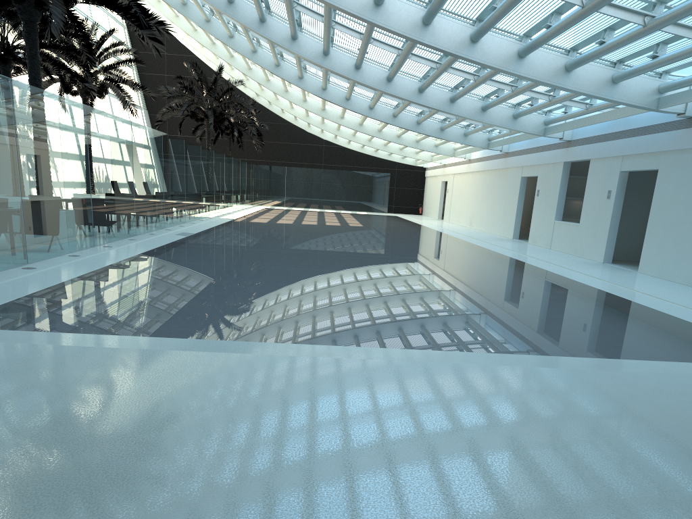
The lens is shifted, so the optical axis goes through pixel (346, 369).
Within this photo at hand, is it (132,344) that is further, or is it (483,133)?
(483,133)

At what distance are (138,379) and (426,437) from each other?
2.15 m

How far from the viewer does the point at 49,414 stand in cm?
358

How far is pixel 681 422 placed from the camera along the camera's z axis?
13.5ft

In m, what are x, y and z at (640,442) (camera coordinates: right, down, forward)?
(1.85, 0.46, 3.71)

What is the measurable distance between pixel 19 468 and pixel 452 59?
12.7 metres

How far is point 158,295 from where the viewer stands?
7.63 meters

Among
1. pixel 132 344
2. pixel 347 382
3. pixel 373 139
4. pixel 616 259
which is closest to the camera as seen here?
pixel 347 382

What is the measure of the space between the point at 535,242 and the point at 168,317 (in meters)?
16.3

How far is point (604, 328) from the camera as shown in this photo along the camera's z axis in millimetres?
7361

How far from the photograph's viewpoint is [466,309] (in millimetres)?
7983

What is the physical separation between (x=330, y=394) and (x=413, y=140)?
27.1 meters

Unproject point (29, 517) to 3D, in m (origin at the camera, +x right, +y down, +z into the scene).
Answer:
(-1.34, 0.63, 2.50)

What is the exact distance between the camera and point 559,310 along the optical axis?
8368mm

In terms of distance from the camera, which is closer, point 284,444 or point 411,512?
point 411,512

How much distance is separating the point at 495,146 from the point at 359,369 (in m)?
20.1

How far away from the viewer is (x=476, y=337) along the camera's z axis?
6.43 meters

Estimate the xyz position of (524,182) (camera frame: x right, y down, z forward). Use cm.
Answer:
(659, -688, 2174)

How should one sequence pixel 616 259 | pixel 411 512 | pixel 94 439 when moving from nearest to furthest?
pixel 411 512
pixel 94 439
pixel 616 259

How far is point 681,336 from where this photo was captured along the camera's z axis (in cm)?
717

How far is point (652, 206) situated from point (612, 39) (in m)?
4.69

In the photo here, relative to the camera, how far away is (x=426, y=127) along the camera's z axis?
22848mm

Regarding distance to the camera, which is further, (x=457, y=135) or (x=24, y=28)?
(x=457, y=135)
